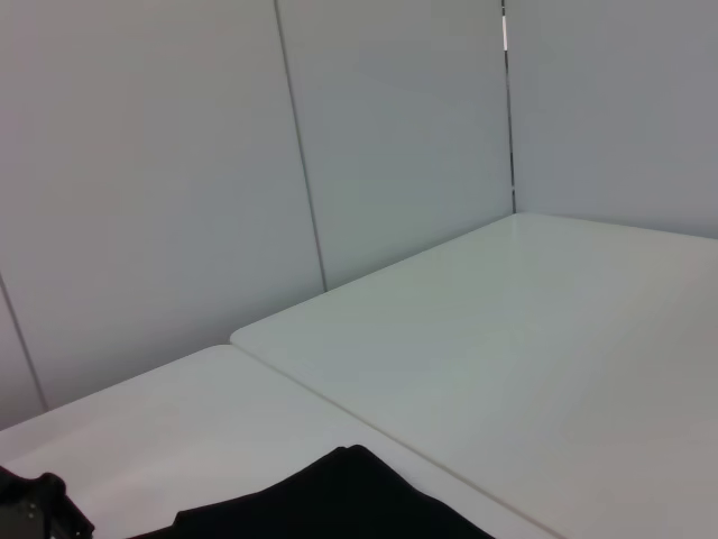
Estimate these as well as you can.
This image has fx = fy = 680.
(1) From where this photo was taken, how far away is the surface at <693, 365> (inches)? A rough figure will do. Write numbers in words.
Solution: Twenty-six inches
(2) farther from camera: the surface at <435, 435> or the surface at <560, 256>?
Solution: The surface at <560, 256>
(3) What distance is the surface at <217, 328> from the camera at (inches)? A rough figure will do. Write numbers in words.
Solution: Thirty-seven inches
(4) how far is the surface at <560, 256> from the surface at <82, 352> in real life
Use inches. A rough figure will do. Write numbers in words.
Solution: Twenty-six inches
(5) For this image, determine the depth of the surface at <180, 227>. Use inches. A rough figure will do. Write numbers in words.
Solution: Thirty-four inches
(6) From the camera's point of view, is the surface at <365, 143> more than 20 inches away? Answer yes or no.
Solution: Yes
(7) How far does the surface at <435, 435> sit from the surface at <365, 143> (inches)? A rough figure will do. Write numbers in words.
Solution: Twenty inches
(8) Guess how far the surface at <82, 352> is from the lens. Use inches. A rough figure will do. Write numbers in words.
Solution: Thirty-three inches
